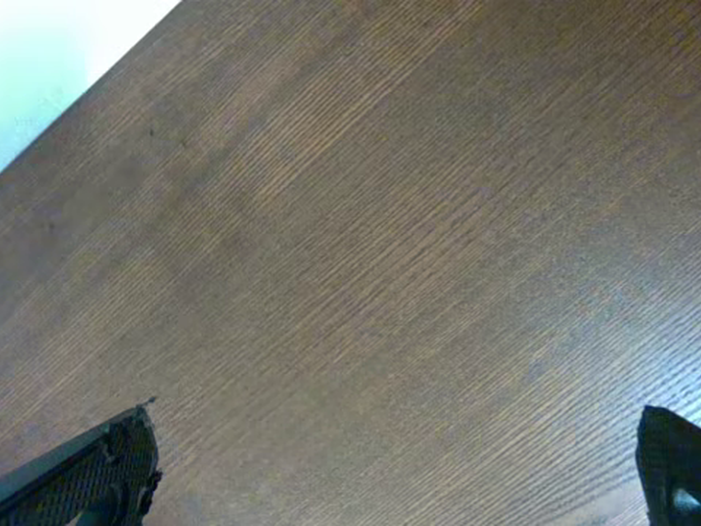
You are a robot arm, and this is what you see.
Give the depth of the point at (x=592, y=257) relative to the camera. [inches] 10.4 in
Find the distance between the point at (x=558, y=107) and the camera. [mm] 273 mm
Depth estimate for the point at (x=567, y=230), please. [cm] 26.8 cm
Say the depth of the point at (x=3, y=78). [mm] 301 mm
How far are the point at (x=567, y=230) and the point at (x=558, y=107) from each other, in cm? 7.4 cm
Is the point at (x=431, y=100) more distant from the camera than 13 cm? yes
